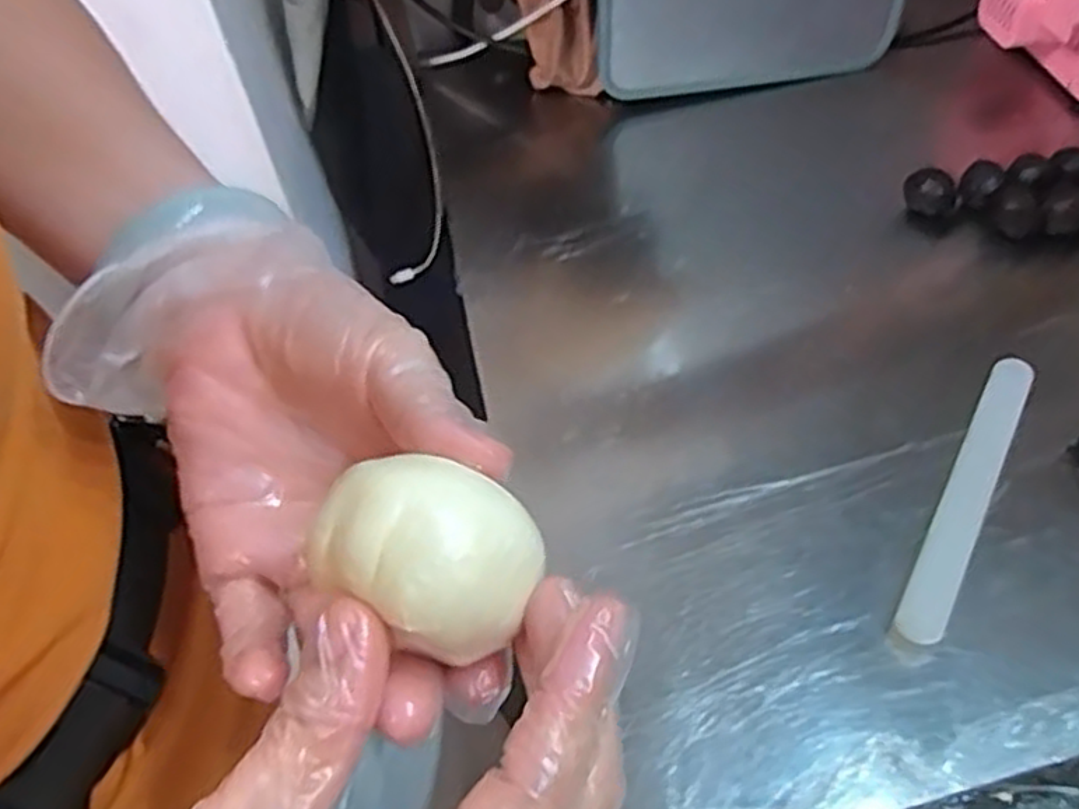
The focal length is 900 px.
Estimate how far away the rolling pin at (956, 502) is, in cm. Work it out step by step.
Edges: (1019, 359), (911, 644)
Physical span ≈ 18.3 cm
Span in pixels = sqrt((1019 - 911)^2 + (644 - 359)^2) = 305 px
Distance from the camera = focal length * physical span / span in pixels = 900 * 18.3 / 305 = 54.0 cm
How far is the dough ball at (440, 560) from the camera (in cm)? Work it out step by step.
Edges: (321, 504), (529, 600)
Physical span ≈ 4.8 cm
Span in pixels = sqrt((529 - 321)^2 + (600 - 504)^2) = 229 px
Distance from the camera = focal length * physical span / span in pixels = 900 * 4.8 / 229 = 18.9 cm
